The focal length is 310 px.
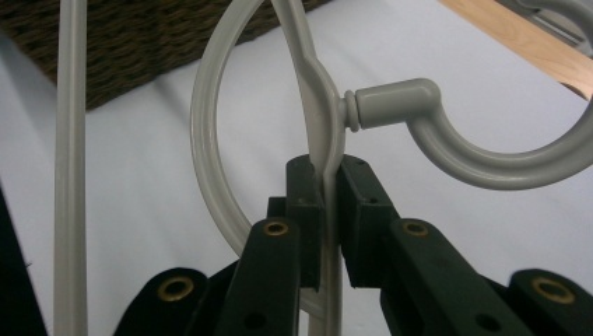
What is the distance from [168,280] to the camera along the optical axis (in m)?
0.059

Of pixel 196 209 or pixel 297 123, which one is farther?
pixel 297 123

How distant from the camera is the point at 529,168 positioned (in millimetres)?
87

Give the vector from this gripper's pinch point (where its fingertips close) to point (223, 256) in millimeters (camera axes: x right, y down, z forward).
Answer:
(-65, 62, 120)

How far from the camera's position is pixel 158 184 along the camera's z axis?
25.7 cm

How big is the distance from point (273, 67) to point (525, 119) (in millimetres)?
258

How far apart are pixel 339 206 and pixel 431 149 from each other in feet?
0.106

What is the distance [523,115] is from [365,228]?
316mm

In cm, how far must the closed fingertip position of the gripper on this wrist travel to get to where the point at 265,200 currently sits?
14.6

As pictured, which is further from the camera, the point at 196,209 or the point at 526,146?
the point at 526,146

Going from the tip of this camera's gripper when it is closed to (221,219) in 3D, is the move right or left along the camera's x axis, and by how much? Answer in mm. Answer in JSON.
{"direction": "left", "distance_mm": 32}

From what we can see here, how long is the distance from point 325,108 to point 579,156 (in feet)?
0.242

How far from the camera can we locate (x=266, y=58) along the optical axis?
327 mm

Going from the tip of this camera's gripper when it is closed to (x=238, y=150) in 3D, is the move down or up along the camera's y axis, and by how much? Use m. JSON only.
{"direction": "up", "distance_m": 0.022}

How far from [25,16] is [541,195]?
0.426m

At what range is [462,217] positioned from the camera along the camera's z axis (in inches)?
9.85

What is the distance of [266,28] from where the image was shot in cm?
33.9

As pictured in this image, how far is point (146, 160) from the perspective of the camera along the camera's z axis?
0.267 meters

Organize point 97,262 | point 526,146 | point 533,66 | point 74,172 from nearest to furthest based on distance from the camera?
point 74,172 < point 97,262 < point 526,146 < point 533,66

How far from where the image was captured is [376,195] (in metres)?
0.079

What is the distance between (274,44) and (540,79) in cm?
29.1

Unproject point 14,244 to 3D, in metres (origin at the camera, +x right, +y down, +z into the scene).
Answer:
(-0.215, 0.059, 0.232)

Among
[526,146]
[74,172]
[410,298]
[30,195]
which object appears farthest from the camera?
[526,146]

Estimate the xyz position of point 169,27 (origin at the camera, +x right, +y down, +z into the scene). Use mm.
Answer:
(-114, -127, 275)

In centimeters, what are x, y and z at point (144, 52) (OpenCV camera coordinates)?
(-13.9, -10.6, 27.9)

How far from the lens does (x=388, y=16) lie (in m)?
0.365

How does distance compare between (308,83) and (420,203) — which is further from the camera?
(420,203)
